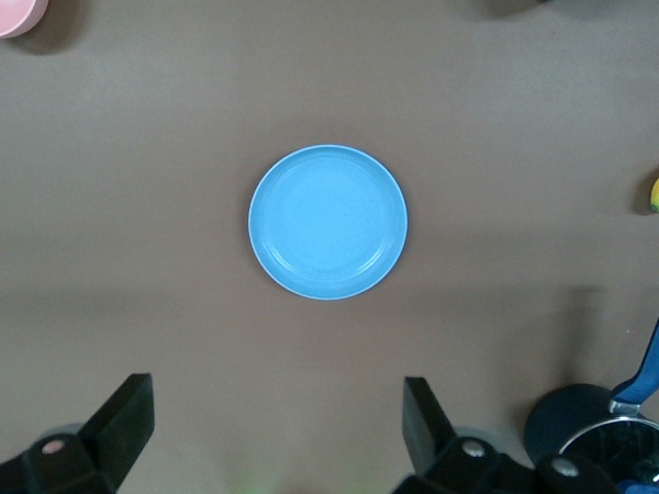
Operator: how to center the jaws on the blue plate seen at (327, 213)? left or right, up or down, how much
Robot: Right by 3.7 centimetres; up by 3.9 centimetres
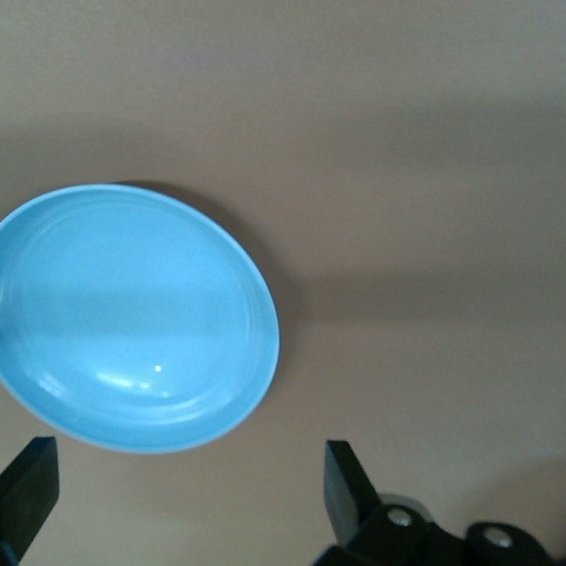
Operator: how to center the jaws on the blue plate seen at (124, 318)? left or right, up or down, how much
Robot: Left by 5.6 centimetres; up by 2.0 centimetres
